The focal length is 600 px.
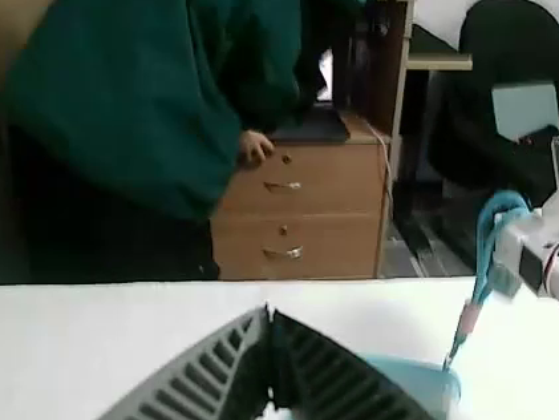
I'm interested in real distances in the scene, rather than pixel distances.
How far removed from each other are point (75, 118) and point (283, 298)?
0.479 m

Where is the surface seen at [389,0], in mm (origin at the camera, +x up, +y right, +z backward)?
(579, 305, -1641)

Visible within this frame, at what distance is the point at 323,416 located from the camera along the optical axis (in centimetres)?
10.1

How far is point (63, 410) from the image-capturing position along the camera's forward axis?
0.503 metres

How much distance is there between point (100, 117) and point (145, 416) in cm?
87.3

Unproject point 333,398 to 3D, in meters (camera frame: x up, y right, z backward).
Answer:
(-0.033, 0.009, -0.105)

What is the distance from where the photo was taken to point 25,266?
1.323 meters

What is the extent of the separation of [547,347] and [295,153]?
1.055m

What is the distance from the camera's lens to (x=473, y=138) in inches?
90.30

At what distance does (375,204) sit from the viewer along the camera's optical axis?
1.700m

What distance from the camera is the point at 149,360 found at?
55.5 centimetres

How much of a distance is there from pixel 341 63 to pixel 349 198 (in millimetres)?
427

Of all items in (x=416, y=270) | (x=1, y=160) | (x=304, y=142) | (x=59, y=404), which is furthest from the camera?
(x=416, y=270)

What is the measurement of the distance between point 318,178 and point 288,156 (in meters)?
0.109

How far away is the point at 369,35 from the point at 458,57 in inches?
14.68

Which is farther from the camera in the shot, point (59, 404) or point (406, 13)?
point (406, 13)

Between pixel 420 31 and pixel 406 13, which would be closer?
pixel 406 13

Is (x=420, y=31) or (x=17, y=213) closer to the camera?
(x=17, y=213)

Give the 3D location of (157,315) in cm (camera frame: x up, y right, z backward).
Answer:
(-10.7, -12.3, -61.4)

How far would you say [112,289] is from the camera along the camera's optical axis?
65.0cm

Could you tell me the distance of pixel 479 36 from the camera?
90.09 inches

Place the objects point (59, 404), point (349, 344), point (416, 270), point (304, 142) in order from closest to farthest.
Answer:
point (59, 404) < point (349, 344) < point (304, 142) < point (416, 270)

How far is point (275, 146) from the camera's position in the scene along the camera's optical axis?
61.32 inches
